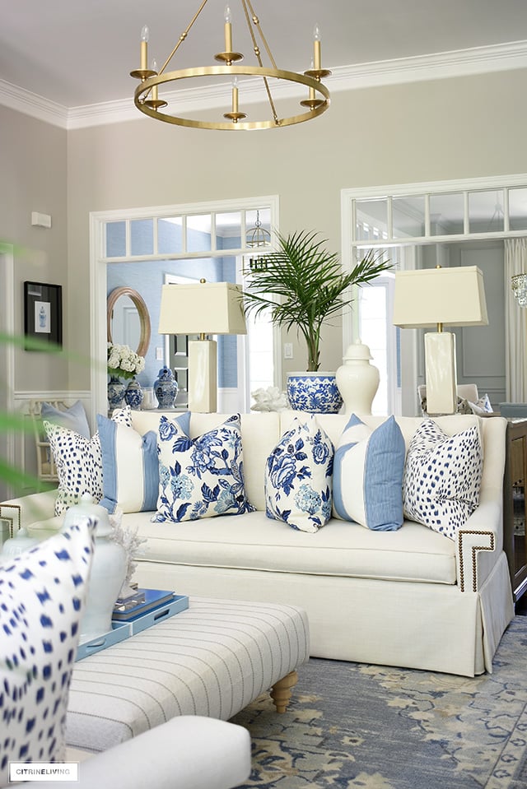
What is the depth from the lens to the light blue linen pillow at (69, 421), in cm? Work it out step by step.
Edge pixels: (40, 409), (90, 429)
Physical span parallel to the image plane ~ 38.0 cm
Span in the image = sqrt((90 - 40)**2 + (429 - 409)**2) = 54 px
Focal length ~ 840 px
Depth = focal length * physical span / span in the image = 840 * 38.0 / 54 = 591.1 cm
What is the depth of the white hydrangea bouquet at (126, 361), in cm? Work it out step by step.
Edge pixels: (107, 361), (145, 361)
Physical span parallel to the image plane ~ 31.0 cm
Span in the image = 145 - 107 = 38 px
Depth = focal length * physical span / span in the image = 840 * 31.0 / 38 = 685.3 cm
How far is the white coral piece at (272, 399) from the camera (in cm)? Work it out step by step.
Edge pixels: (251, 404), (289, 404)
Physical span parallel to the image plane ~ 19.9 cm
Span in the image = 289 - 251 = 38 px
Depth = focal length * physical span / span in the image = 840 * 19.9 / 38 = 439.9 cm
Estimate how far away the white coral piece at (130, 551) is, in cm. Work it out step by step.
Edge pixels: (118, 511), (130, 596)
Physical span parallel to the image plane ~ 23.7 cm
Span in the image = sqrt((130 - 118)**2 + (596 - 511)**2) = 86 px
Depth = focal length * physical span / span in the image = 840 * 23.7 / 86 = 231.5 cm
